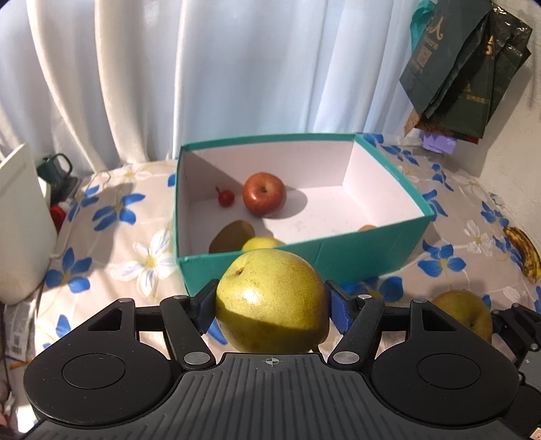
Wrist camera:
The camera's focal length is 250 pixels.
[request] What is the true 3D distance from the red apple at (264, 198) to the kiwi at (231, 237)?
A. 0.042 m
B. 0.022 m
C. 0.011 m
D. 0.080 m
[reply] D
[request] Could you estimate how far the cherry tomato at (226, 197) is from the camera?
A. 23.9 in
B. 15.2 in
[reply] B
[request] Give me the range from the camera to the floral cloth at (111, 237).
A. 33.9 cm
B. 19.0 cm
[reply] A
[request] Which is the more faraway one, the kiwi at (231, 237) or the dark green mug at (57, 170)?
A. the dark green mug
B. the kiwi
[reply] A
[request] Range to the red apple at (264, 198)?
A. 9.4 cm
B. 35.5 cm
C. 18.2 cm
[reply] B
